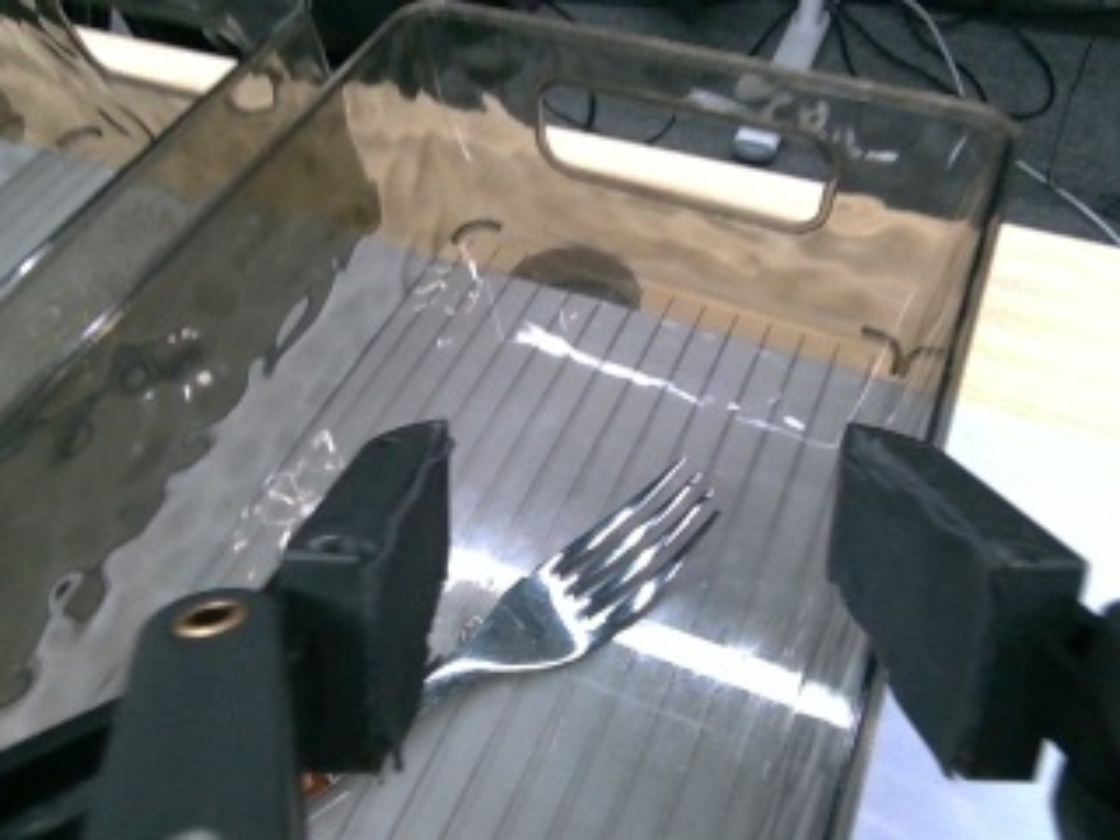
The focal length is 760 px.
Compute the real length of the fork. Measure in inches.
approximately 2.9 inches

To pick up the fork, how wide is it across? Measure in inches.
approximately 0.9 inches

